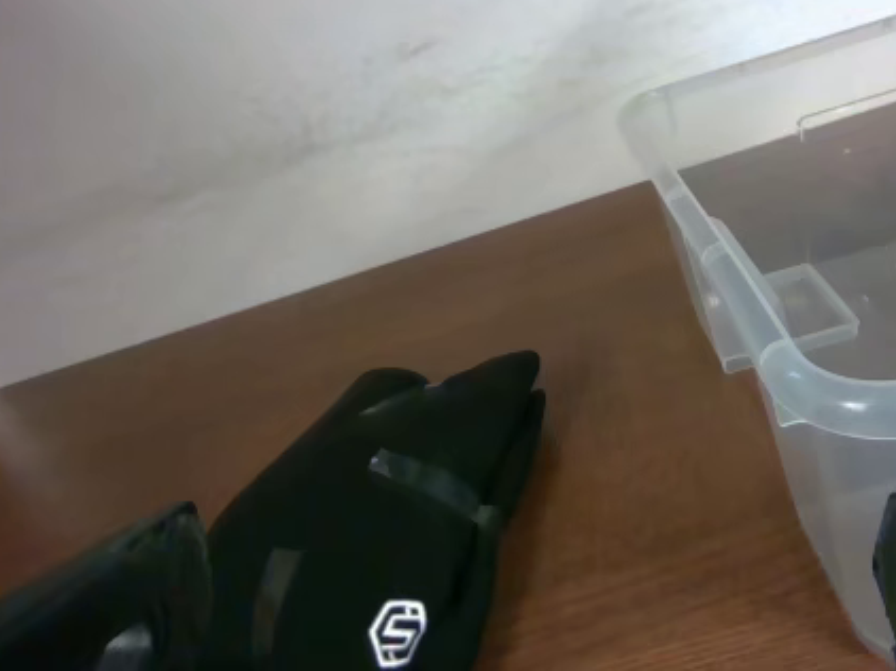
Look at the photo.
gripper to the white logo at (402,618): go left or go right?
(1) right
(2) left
(2)
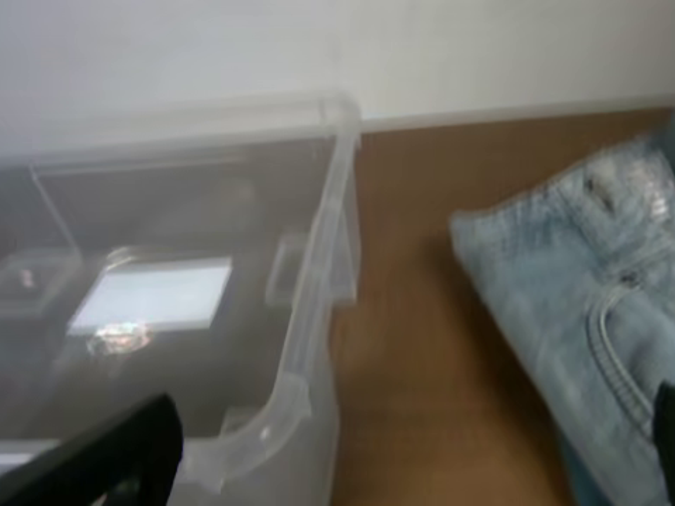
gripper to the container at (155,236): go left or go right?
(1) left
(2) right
(1)
